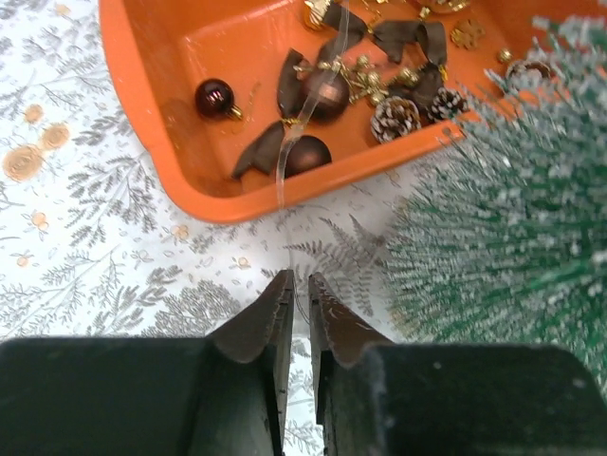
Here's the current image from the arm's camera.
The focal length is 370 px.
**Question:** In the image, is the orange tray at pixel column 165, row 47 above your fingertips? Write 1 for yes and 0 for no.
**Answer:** 1.

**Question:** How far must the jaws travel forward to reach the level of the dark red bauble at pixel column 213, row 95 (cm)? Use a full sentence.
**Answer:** In the gripper's forward direction, the gap from the tips to the dark red bauble at pixel column 213, row 95 measures 23.3 cm.

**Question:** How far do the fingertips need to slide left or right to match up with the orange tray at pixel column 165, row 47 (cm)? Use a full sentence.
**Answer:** The lateral move that lines the hand up with the orange tray at pixel column 165, row 47 is 13.0 cm to the left.

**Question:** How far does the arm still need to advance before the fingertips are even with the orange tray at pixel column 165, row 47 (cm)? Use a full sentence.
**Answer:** To be level with the orange tray at pixel column 165, row 47, the gripper must still advance 26.9 cm.

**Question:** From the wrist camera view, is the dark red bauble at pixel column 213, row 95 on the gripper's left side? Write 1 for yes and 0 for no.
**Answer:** 1

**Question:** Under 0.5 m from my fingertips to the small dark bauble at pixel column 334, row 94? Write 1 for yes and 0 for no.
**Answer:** 1

